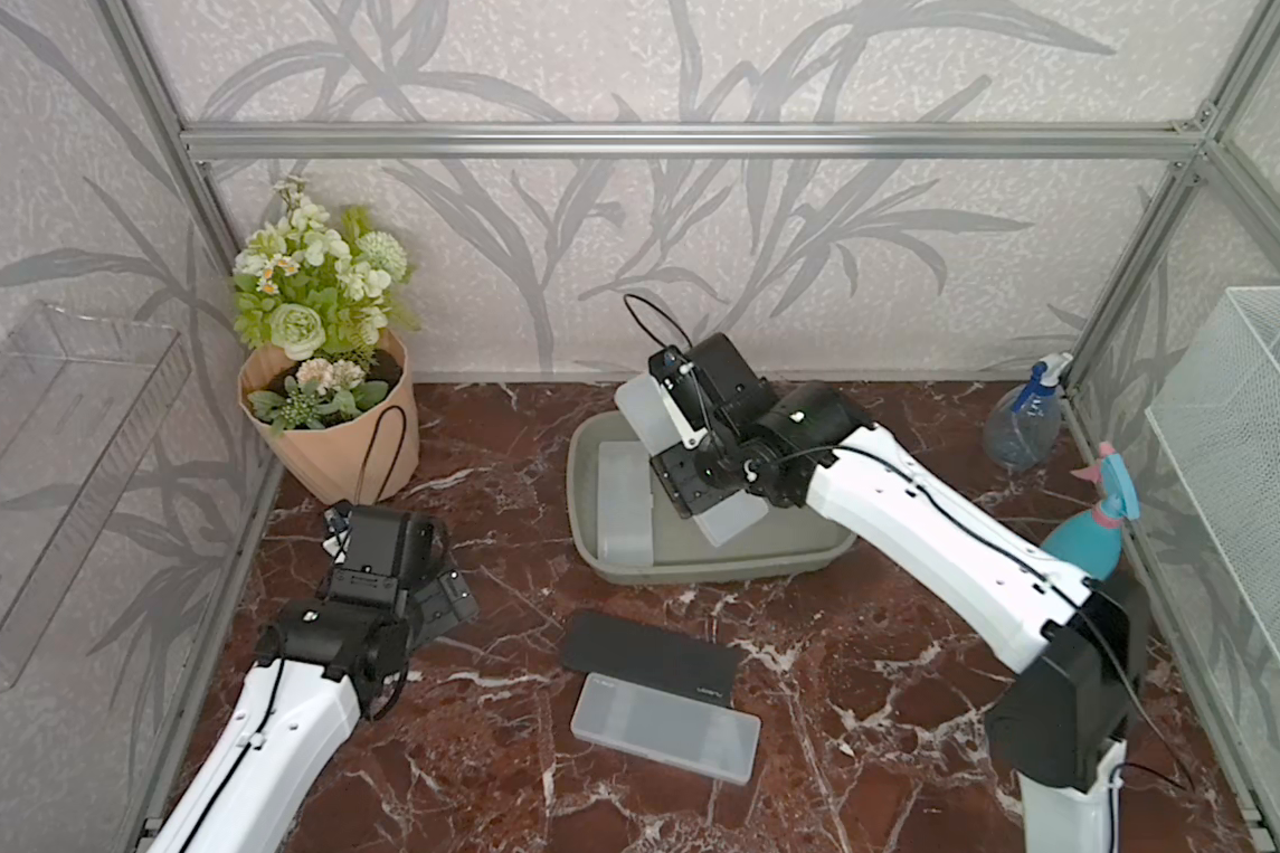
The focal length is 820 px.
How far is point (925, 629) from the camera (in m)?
0.973
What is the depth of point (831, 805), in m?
0.848
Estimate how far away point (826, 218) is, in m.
1.079
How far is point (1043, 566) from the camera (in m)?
0.511
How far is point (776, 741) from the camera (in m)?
0.891
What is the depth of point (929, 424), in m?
1.184
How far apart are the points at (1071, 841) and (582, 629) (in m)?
0.547
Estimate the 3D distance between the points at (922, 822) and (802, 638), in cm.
22.6
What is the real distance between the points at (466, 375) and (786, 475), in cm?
78.5
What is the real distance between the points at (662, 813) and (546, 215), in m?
0.728
